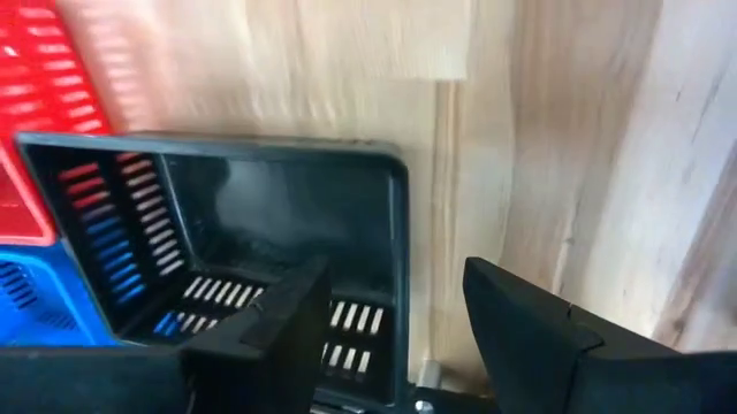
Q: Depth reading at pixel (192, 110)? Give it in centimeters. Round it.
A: about 18 cm
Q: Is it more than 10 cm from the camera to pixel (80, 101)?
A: yes
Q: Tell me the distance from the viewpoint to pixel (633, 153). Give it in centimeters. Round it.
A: about 14 cm
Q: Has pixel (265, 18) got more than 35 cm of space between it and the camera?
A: no
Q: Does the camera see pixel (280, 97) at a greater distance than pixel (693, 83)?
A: yes
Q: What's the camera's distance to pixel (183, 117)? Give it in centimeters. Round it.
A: about 18 cm
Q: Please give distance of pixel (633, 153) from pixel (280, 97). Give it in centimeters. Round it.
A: about 14 cm
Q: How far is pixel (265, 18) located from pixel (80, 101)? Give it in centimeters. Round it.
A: about 11 cm
